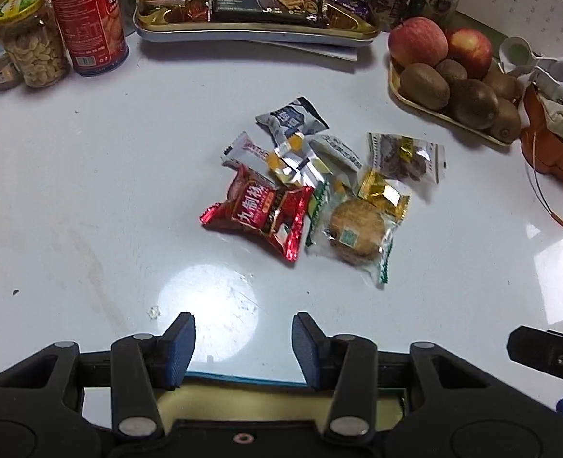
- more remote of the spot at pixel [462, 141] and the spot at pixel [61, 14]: spot at pixel [462, 141]
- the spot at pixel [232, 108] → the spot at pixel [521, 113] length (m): 0.386
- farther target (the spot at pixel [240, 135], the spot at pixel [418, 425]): spot at pixel [240, 135]
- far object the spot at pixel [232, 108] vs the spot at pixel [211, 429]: spot at pixel [232, 108]
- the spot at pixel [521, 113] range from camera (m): 0.395
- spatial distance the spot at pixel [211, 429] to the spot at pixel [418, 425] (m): 0.040
